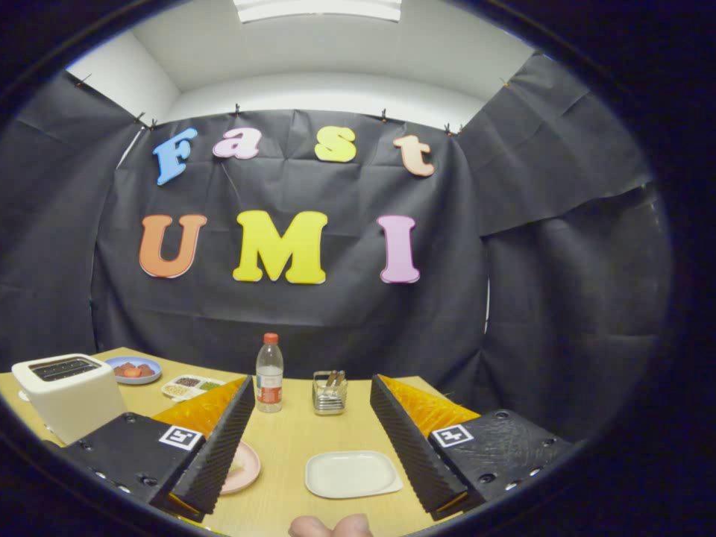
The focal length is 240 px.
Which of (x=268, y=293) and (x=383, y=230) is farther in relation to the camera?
(x=383, y=230)

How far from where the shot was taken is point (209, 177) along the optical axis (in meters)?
0.84

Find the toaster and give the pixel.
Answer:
[68, 394]

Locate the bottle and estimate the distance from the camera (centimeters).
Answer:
(268, 374), 44.9 centimeters

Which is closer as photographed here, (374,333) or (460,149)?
(374,333)

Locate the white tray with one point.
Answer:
[353, 473]

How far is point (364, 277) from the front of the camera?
92.0 cm

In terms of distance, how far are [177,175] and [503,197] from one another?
1458mm

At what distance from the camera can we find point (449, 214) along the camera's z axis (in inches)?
39.88

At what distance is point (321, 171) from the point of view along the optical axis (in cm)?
96.1

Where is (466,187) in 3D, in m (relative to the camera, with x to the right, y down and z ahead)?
(0.551, -0.450, 1.035)

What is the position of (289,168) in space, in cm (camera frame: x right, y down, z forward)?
(-28.3, -50.4, 92.8)

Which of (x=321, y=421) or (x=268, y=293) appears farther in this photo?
(x=268, y=293)

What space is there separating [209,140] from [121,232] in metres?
0.67

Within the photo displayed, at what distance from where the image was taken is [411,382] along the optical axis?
2.231 ft

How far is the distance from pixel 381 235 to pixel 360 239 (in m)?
0.09

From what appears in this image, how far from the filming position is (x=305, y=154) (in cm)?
95.3

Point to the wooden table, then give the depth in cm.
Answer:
(290,448), 30.6 cm

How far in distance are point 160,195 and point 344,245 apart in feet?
2.90

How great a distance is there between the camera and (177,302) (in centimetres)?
72.5

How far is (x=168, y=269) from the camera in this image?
0.74 metres
